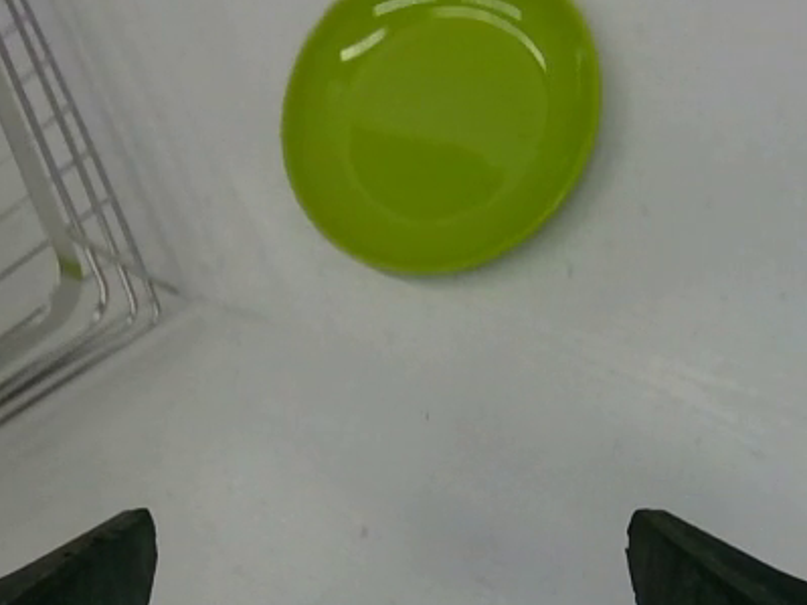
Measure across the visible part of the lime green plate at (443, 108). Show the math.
Physical span ≈ 15.0 cm
Edge pixels: (282, 111), (599, 111)
Apparent span = 599 - 282 = 317 px
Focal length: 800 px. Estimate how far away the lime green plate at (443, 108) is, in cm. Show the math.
Distance from the camera = focal length · physical span / apparent span = 800 · 15.0 / 317 = 37.9 cm
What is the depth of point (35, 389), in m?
0.443
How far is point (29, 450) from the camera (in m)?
0.444
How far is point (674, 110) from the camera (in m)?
0.342
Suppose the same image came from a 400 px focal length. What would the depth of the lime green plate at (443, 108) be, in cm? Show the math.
Distance from the camera = focal length · physical span / apparent span = 400 · 15.0 / 317 = 18.9 cm
